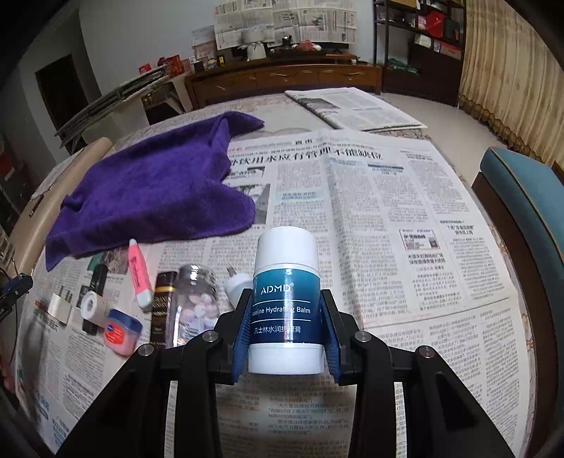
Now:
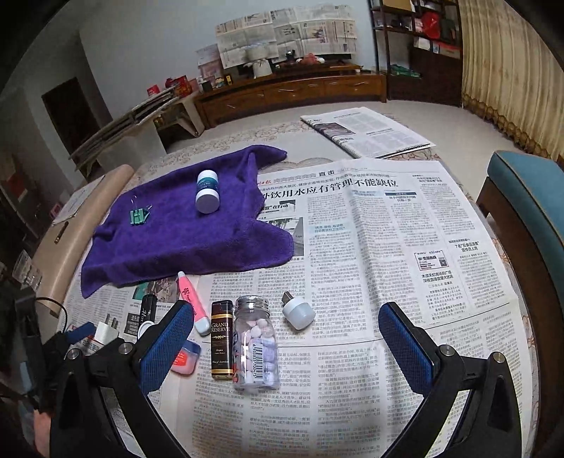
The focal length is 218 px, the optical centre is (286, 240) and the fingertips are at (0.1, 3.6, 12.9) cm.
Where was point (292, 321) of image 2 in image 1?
[232, 299]
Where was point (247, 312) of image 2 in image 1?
[188, 284]
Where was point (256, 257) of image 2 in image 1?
[210, 222]
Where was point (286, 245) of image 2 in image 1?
[245, 210]
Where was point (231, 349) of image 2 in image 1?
[169, 329]
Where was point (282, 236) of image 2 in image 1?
[242, 200]
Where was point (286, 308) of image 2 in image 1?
[229, 283]
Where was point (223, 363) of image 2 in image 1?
[161, 345]
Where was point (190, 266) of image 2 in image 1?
[143, 233]
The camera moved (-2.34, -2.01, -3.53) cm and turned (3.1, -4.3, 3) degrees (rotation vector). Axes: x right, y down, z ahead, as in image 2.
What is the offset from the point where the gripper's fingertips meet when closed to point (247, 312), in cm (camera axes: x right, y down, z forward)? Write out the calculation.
Same point in image 1: (188, 284)
Lens distortion: too large to triangulate
Estimated depth ≈ 17.6 cm
Right of the camera ≈ -3.3 cm
Down from the camera ≈ 6.1 cm
Offset = (right, down, depth) - fingertips = (-3.3, 6.1, 17.6) - (0.1, 3.6, 12.9) = (-3.4, 2.5, 4.7) cm
Between the fingers? no
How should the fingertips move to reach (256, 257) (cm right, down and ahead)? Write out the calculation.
Same point in image 1: (210, 222)
Lens distortion: too large to triangulate
Estimated depth ≈ 23.3 cm
Right of the camera = (x - centre x) * depth / focal length = (256 - 286) * 23.3 / 218 = -3.2 cm
Down from the camera = (y - centre y) * depth / focal length = (257 - 240) * 23.3 / 218 = 1.8 cm
Offset = (right, down, depth) - fingertips = (-3.2, 1.8, 23.3) - (0.1, 3.6, 12.9) = (-3.3, -1.8, 10.4) cm
Between the fingers? no
